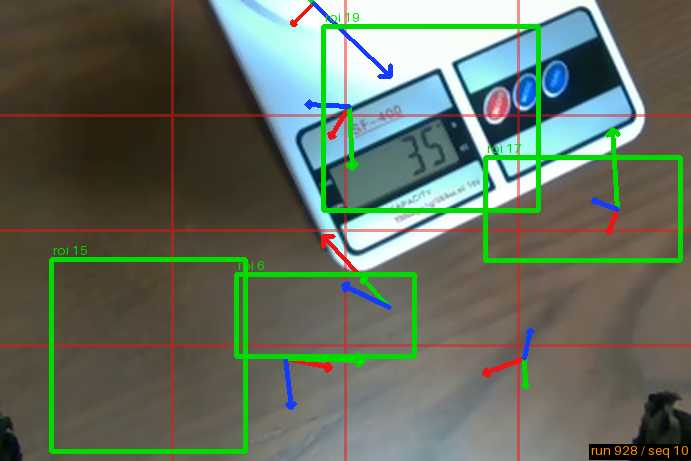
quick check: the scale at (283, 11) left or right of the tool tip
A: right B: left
B
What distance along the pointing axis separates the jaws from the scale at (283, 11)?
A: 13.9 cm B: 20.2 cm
B
